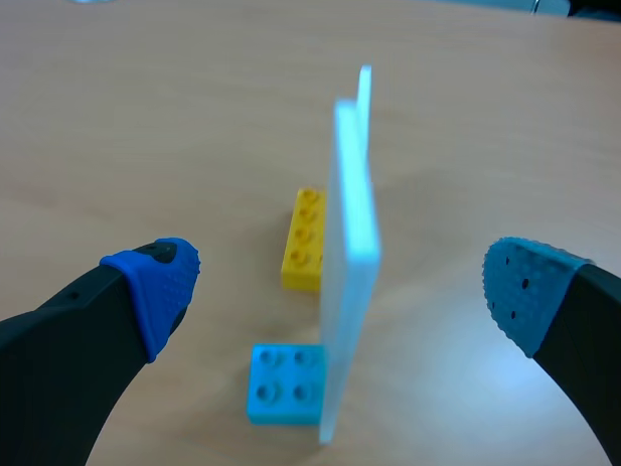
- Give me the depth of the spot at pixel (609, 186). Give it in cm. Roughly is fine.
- 30 cm.
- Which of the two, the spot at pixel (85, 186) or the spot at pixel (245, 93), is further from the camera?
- The spot at pixel (245, 93).
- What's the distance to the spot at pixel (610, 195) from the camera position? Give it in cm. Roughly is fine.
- 30 cm.
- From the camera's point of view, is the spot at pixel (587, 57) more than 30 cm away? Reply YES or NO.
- YES.
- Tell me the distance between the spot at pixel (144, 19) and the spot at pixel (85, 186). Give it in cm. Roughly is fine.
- 27 cm.
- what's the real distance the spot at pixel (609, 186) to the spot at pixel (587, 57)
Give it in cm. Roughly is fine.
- 21 cm.
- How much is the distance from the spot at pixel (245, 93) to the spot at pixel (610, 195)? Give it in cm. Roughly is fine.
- 31 cm.
